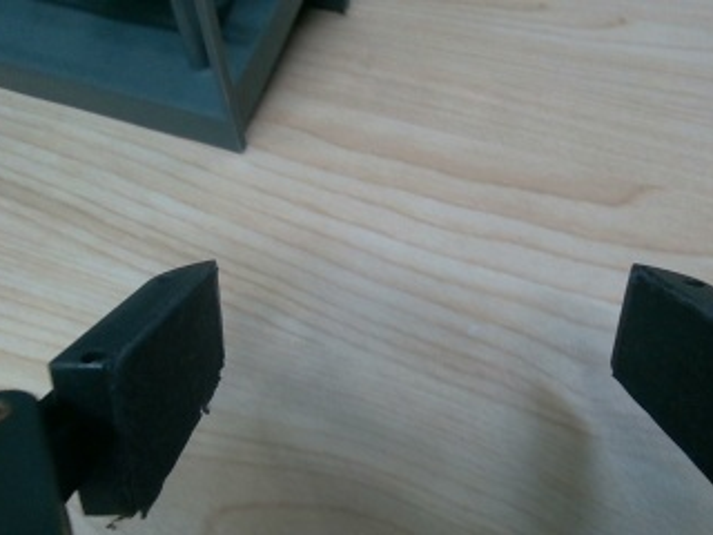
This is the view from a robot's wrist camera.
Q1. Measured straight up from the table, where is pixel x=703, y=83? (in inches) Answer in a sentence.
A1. Its height is 0 inches.

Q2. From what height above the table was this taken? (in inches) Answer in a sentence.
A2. It's 4 inches up.

